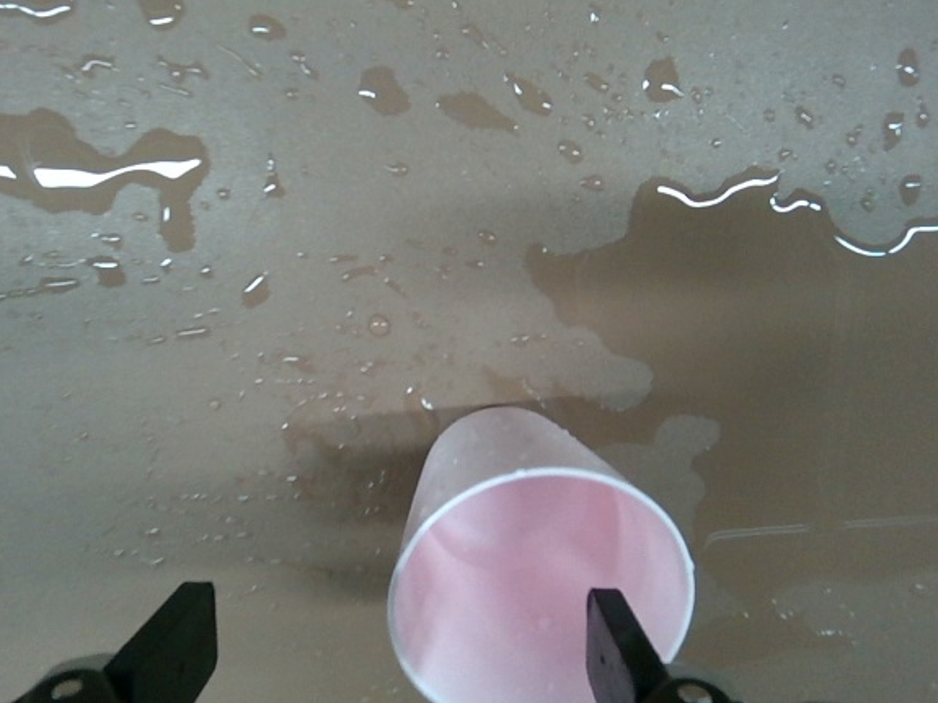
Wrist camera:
Measured only along the gripper's pointing direction, how far away from the fingertips is the pink cup at (514,601)?
Answer:
0.049 m
To center the gripper on the pink cup at (514,601), go left or right?
Answer:
Right
